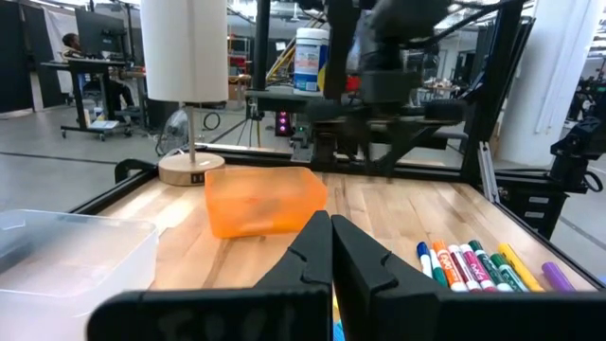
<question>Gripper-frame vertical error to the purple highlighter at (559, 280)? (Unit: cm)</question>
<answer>17.3 cm down</answer>
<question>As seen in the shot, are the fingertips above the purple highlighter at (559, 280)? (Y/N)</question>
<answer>Y</answer>
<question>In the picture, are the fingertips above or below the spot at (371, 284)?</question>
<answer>above</answer>
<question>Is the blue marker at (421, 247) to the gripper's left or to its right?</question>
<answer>right</answer>
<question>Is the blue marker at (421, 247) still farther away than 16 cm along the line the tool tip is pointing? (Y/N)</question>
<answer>Y</answer>
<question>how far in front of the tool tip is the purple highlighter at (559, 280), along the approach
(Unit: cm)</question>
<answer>18.2 cm</answer>
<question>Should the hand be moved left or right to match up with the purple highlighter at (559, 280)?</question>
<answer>right</answer>
